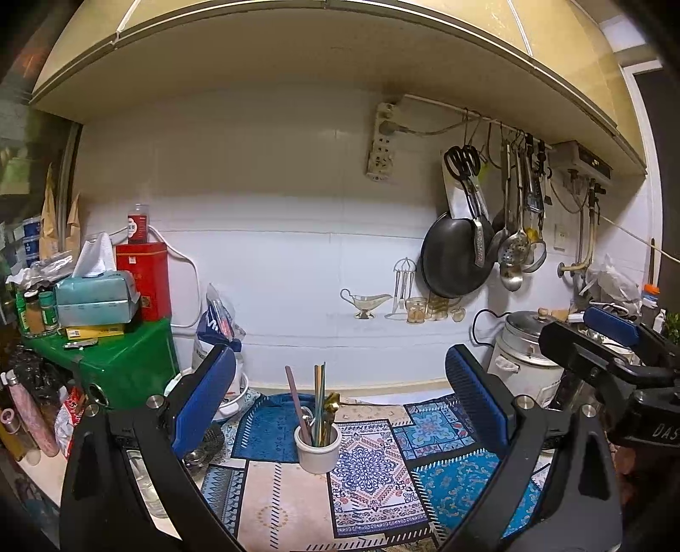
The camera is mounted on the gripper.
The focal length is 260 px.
<question>I'm wondering how far the red tin at column 145, row 280 is from the black pan at column 455, row 255.
[A] 32 cm
[B] 49 cm
[C] 21 cm
[D] 75 cm</question>
<answer>D</answer>
<question>Could you check if the spot at pixel column 140, row 341 is closer to the camera than 20 cm?
[A] Yes
[B] No</question>
<answer>B</answer>
<question>Is the spot at pixel column 165, row 173 set back farther from the camera than the small white cup at column 317, row 451?
[A] No
[B] Yes</question>
<answer>B</answer>
<question>What's the distance from my viewpoint to the patterned mat at column 374, row 480?
[A] 58 cm
[B] 41 cm
[C] 118 cm
[D] 83 cm</question>
<answer>B</answer>
